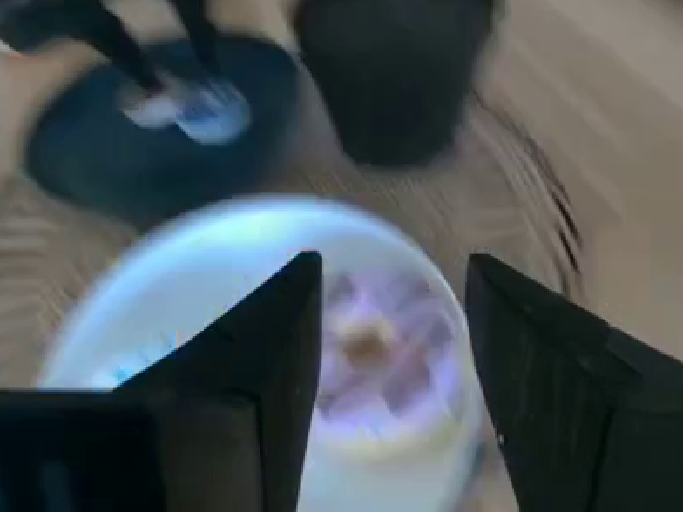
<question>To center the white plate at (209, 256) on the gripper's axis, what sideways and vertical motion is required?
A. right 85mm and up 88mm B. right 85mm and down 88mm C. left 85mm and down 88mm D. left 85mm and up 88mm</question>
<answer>C</answer>
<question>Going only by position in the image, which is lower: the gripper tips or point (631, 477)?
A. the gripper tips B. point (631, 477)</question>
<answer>B</answer>
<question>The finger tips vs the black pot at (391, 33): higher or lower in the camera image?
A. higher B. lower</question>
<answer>B</answer>
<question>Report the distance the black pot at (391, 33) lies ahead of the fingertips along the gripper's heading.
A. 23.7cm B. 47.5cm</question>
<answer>A</answer>
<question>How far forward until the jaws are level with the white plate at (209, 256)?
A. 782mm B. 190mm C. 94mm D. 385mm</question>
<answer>B</answer>
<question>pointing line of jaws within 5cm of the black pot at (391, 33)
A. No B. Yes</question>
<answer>B</answer>
